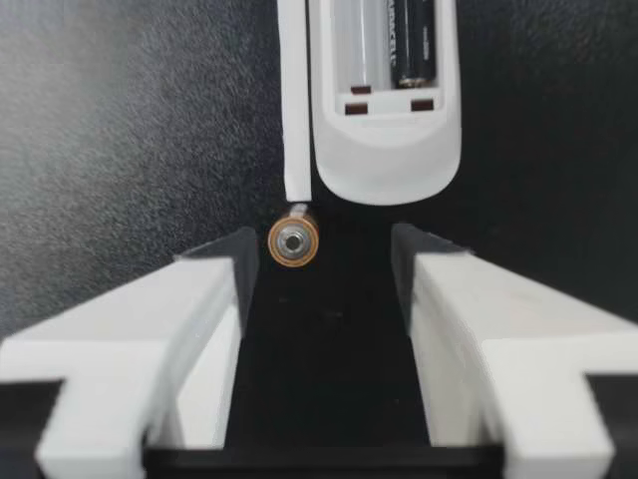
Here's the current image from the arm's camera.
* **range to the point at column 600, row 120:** 21.4 centimeters
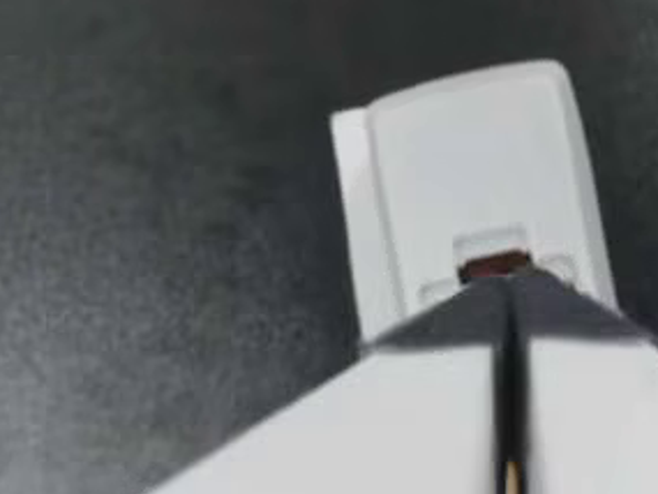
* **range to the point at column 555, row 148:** 30.7 centimeters
